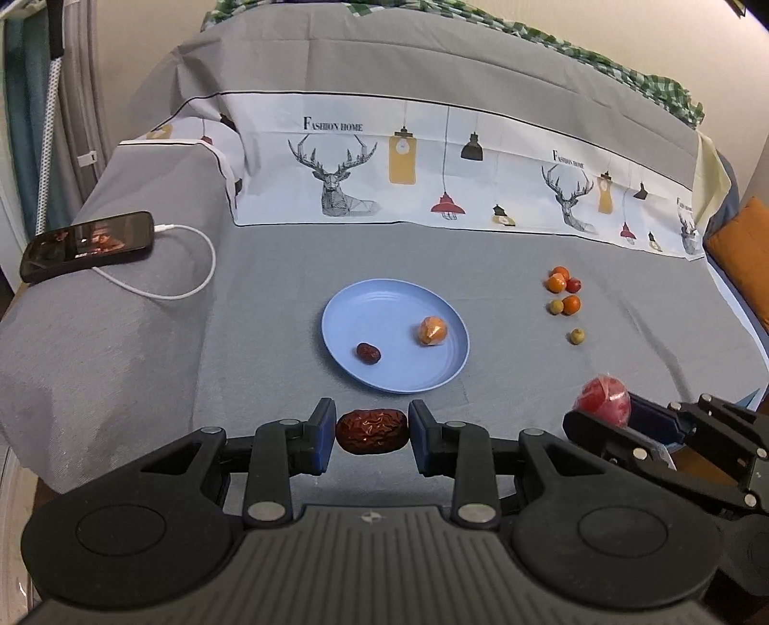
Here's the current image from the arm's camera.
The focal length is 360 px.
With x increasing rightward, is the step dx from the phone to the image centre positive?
yes
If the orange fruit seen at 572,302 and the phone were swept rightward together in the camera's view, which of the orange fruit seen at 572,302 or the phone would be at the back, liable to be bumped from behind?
the phone
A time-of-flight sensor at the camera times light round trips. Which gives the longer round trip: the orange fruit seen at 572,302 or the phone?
the orange fruit
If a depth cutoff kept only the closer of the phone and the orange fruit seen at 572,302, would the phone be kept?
yes
